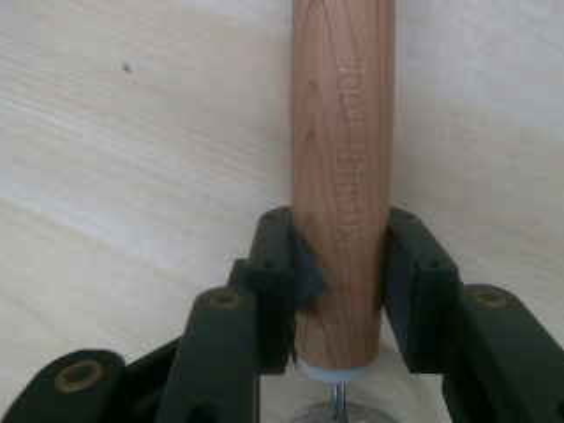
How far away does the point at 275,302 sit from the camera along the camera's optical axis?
7.5 cm

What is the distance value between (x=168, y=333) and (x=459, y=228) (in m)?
0.11

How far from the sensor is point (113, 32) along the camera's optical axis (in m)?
0.12

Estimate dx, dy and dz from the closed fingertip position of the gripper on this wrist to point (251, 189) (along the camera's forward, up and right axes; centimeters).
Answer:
(1.5, 1.4, -2.4)

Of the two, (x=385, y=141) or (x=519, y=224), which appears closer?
(x=385, y=141)

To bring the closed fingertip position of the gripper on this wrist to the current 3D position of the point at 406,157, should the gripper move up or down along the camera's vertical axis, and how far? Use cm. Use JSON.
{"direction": "up", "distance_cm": 2.3}

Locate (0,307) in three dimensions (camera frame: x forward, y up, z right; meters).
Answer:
(0.161, -0.039, -0.114)

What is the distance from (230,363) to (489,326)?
0.138 ft

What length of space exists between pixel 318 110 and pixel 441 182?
5.4cm

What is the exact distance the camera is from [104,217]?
141 mm

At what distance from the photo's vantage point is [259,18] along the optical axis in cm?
11.3

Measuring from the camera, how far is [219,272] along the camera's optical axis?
137 mm

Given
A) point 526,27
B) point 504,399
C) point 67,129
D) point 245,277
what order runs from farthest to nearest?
point 67,129 → point 526,27 → point 245,277 → point 504,399

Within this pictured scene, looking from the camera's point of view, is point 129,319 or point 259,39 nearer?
point 259,39

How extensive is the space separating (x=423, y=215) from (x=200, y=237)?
0.07 m

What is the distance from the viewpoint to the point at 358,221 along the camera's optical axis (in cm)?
8.5

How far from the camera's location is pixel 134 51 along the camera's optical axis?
0.405 feet

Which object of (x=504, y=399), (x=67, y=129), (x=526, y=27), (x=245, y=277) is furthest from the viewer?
(x=67, y=129)

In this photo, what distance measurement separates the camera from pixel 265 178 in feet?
0.41

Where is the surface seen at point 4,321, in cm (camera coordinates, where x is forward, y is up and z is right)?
(16.3, -4.5, -11.4)

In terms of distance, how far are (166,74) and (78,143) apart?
41mm

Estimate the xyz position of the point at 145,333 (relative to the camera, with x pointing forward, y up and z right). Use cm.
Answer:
(15.0, -4.7, -5.2)

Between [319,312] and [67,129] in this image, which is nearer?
[319,312]

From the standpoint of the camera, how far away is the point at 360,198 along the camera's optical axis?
0.275 ft

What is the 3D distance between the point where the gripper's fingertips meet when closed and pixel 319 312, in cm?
2.8

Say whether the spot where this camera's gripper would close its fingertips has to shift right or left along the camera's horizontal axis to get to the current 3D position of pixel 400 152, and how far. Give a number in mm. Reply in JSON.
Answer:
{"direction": "right", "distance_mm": 22}

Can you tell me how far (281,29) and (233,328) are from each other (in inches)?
3.49
